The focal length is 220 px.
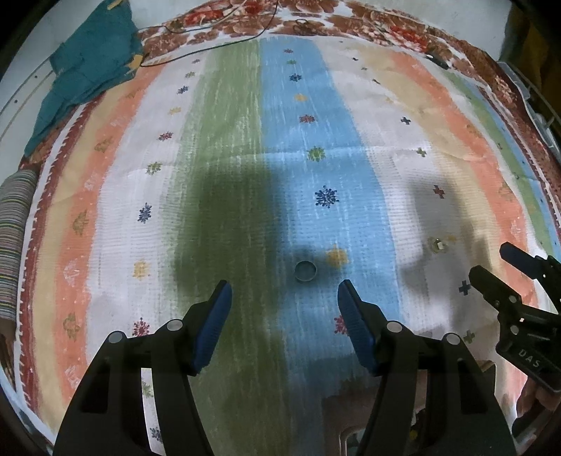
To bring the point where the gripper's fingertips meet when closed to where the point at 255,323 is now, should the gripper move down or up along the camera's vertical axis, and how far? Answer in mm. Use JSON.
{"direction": "down", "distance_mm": 39}

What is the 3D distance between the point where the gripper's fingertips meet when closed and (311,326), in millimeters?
59

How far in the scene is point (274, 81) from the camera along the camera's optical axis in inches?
10.99

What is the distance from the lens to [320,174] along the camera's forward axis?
0.21 meters

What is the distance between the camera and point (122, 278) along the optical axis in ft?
0.56

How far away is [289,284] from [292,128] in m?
0.18

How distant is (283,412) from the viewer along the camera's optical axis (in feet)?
0.43

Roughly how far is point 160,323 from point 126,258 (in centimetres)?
7.7

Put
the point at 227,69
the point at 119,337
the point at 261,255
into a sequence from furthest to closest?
the point at 227,69 > the point at 261,255 > the point at 119,337

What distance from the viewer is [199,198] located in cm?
20.3

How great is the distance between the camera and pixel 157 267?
175mm

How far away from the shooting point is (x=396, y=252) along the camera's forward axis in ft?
0.61

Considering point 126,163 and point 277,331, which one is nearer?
point 277,331

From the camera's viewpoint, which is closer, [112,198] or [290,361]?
[290,361]

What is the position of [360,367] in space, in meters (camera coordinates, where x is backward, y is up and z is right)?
(-0.151, -0.117, 0.066)

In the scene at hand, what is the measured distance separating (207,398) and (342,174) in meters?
0.25

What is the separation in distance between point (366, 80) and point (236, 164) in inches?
11.14

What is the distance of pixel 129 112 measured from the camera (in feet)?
0.87

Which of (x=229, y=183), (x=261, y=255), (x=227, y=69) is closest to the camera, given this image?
(x=261, y=255)

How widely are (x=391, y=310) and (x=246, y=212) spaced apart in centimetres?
16.2

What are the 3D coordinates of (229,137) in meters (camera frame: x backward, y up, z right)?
(-0.235, 0.113, -0.065)

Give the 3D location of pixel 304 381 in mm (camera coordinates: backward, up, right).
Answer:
(-144, -122, 16)

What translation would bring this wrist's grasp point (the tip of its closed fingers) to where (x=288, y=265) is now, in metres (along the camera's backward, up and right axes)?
(-0.052, 0.006, 0.003)

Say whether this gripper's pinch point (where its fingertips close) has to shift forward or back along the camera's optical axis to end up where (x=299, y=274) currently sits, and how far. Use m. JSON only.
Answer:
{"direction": "forward", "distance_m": 0.049}

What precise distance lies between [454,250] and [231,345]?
0.24 meters

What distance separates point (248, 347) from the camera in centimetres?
15.3
